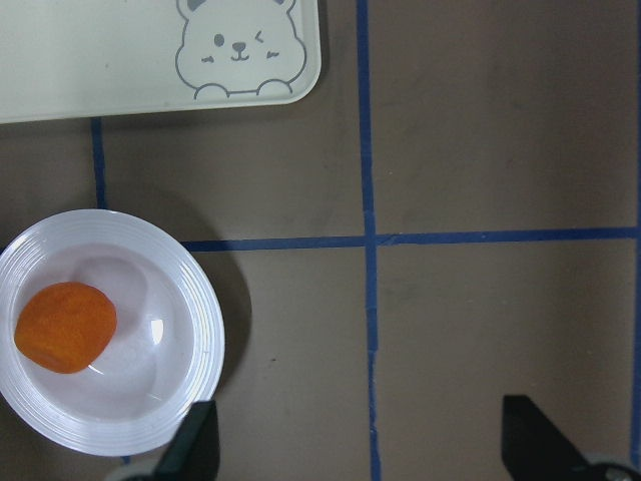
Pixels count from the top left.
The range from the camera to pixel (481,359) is 42.9 centimetres.
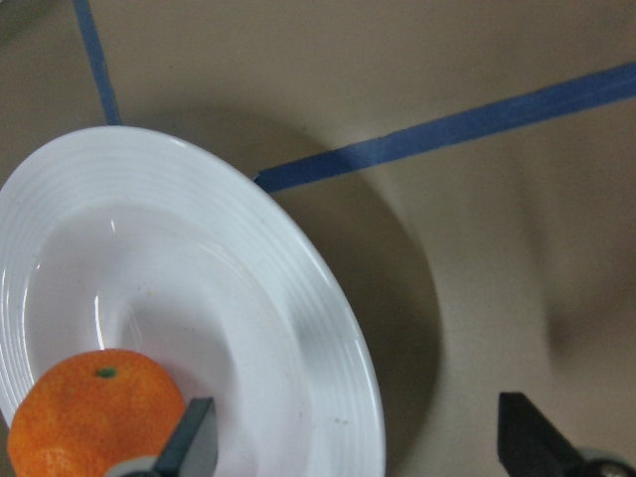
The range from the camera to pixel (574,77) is 14.0 centimetres.
